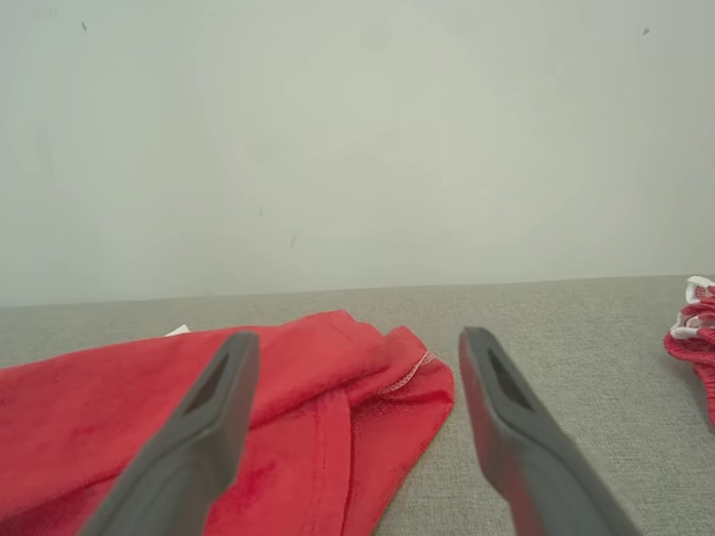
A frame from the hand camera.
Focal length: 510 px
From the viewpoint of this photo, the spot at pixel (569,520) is 0.061 m away.
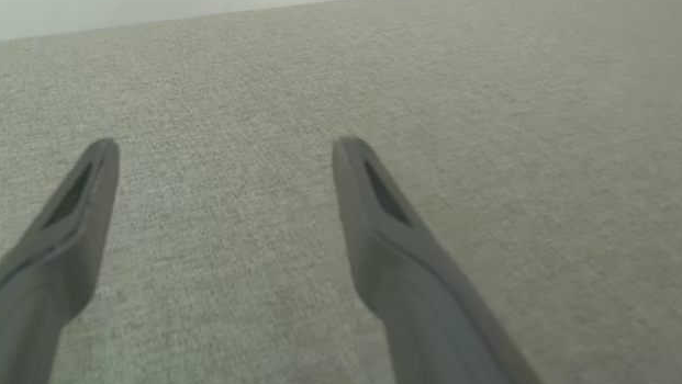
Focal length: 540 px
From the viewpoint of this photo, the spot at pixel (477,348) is 0.076 m away.
